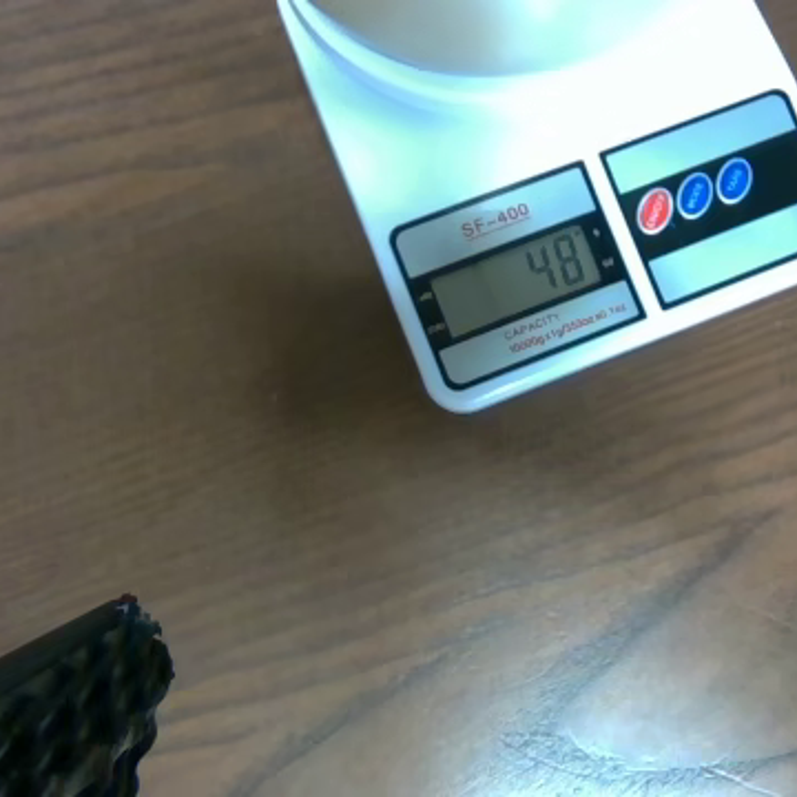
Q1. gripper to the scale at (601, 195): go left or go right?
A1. right

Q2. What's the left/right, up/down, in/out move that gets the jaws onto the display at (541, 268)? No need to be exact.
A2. To get to the display at (541, 268): 1in to the right, 0in up and 6in forward.

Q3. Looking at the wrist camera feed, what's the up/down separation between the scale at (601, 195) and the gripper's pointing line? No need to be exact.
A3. You need 1in up.

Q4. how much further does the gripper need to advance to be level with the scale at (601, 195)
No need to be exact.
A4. Approx. 7in.

